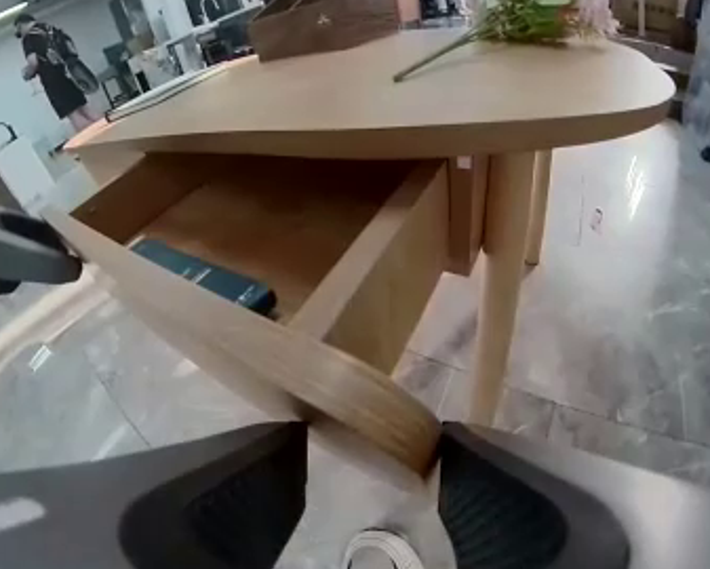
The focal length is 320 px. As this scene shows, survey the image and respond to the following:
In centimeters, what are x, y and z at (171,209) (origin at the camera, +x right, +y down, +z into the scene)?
(-18.9, -7.5, 29.8)

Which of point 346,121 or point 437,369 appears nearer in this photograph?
point 346,121

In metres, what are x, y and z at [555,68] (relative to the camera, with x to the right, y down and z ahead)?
(0.138, -0.149, 0.168)

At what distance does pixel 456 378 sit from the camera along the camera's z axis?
49.7 centimetres

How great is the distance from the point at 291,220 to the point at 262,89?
13.8 cm

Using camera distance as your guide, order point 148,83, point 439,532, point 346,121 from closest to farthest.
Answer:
point 346,121 → point 439,532 → point 148,83

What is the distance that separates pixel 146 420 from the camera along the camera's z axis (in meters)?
0.546

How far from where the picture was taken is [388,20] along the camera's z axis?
0.412m

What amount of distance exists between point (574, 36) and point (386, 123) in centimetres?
30.1

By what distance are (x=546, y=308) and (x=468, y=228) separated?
1.494 ft

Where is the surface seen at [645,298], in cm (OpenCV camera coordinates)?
(58.2, 3.4, 49.6)

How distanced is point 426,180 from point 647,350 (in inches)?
22.74

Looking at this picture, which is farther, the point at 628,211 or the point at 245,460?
the point at 628,211

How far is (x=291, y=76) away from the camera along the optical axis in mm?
274

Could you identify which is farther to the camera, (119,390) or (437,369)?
(119,390)

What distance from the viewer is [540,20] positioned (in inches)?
8.69

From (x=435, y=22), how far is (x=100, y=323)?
396.8 centimetres

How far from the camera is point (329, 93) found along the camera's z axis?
189 mm

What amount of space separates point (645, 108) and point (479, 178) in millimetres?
101

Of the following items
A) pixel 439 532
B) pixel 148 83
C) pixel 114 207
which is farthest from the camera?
pixel 148 83

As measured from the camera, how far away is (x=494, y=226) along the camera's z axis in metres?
0.212

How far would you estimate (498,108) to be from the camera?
12.2 centimetres

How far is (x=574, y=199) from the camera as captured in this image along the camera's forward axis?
2.436 ft
